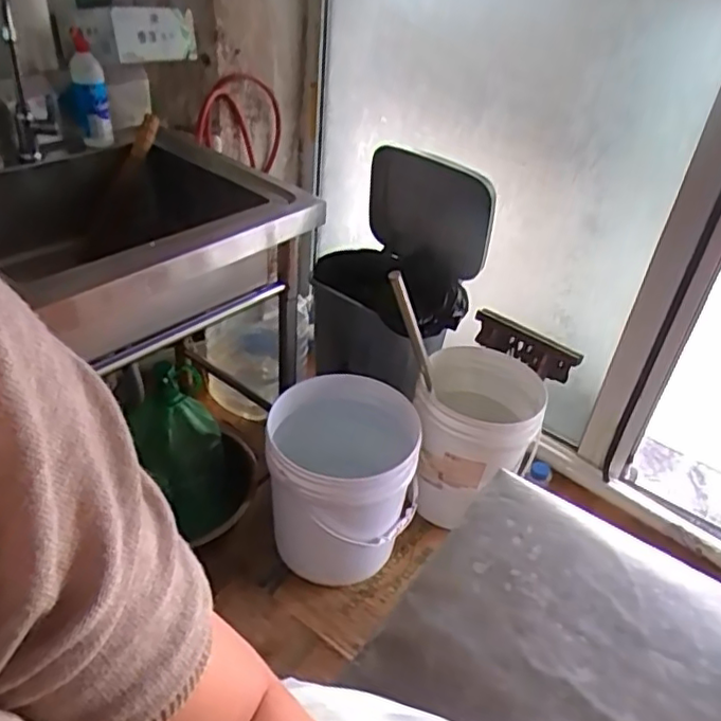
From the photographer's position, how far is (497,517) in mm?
685

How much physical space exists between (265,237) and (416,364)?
445 mm

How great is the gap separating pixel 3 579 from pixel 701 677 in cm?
58.4

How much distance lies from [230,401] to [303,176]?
72.4 centimetres

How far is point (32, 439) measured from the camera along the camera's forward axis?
0.650 ft

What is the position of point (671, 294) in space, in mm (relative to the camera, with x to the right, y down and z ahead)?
(716, -151, 1476)

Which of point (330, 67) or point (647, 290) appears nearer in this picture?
point (647, 290)

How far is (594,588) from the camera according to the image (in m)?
0.617

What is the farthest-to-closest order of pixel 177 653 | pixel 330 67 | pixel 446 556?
pixel 330 67 → pixel 446 556 → pixel 177 653

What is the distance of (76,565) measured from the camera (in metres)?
0.215

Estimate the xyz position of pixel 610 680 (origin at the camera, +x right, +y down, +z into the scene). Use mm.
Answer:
(214, 273, 552)

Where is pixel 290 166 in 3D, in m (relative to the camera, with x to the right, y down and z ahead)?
(-0.209, -0.582, 1.974)

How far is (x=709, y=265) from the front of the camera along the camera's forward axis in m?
1.348

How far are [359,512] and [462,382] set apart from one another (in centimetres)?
50.9

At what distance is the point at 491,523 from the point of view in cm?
67.7

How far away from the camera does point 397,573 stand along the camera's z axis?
152.0 cm

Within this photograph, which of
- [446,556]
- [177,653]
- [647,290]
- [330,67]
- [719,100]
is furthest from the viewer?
[330,67]

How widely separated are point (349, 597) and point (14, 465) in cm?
140.4

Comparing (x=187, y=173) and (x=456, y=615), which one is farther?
(x=187, y=173)

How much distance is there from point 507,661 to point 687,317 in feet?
3.880

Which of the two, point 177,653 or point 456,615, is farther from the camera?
point 456,615

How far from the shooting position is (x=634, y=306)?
1525 millimetres

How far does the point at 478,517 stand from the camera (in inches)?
27.15
